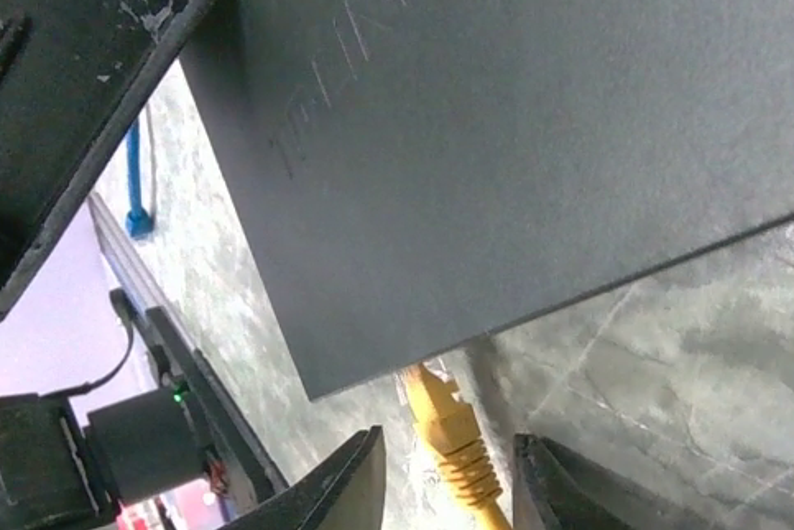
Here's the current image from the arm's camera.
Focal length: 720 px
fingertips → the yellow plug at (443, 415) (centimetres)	0.6
